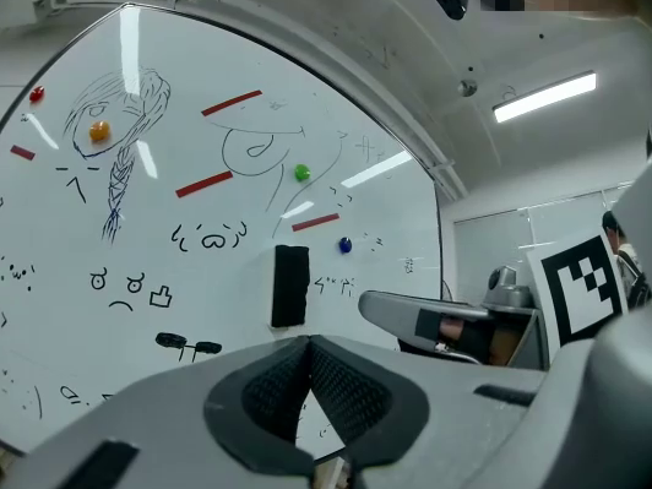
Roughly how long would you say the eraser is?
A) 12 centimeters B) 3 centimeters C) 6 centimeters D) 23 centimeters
A) 12 centimeters
